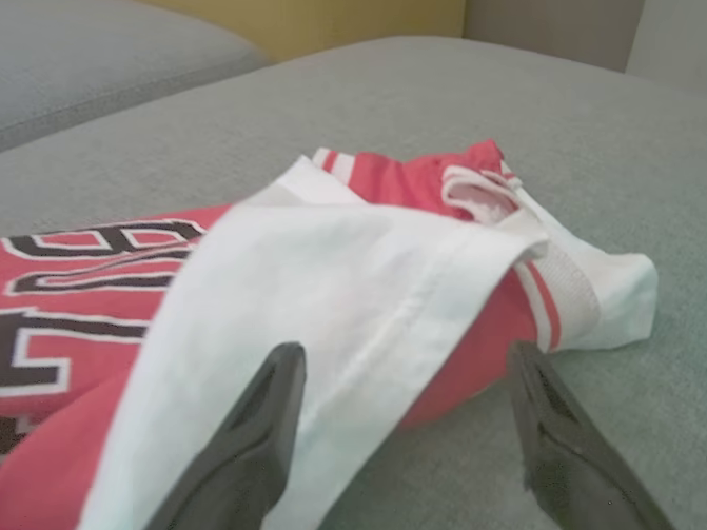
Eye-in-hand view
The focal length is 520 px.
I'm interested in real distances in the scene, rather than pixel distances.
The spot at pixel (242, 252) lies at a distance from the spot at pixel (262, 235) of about 0.7 centimetres.
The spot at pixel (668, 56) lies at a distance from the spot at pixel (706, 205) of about 77.8 centimetres.
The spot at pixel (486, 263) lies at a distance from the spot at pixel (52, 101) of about 50.2 centimetres.
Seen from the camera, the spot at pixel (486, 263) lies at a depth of 12.1 centimetres.
